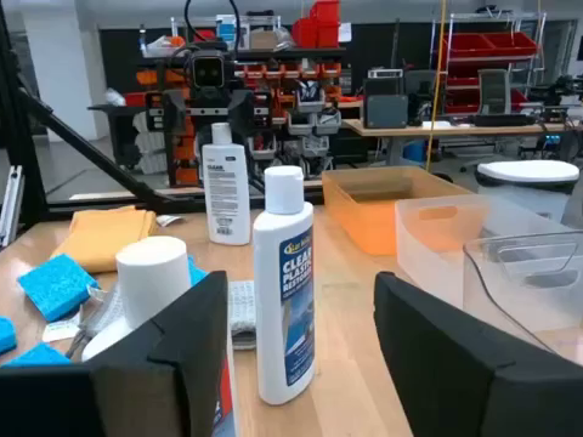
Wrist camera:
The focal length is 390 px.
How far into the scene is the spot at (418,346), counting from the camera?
0.08 m
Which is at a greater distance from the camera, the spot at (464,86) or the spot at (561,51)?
The spot at (561,51)
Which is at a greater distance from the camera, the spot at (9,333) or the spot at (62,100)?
The spot at (62,100)
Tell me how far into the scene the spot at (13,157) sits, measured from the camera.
0.65 m
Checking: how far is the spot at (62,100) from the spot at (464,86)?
4.07 m
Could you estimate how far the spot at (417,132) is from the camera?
2.21 m
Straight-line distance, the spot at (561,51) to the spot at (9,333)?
5.62 m
